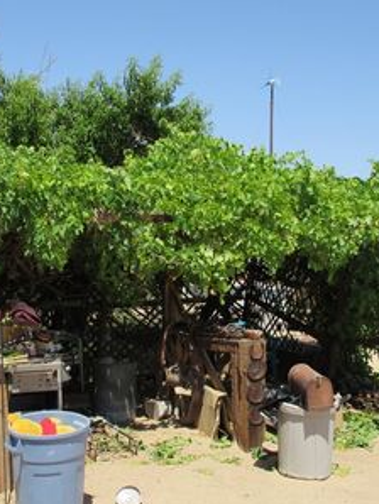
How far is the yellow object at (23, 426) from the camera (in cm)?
534.2
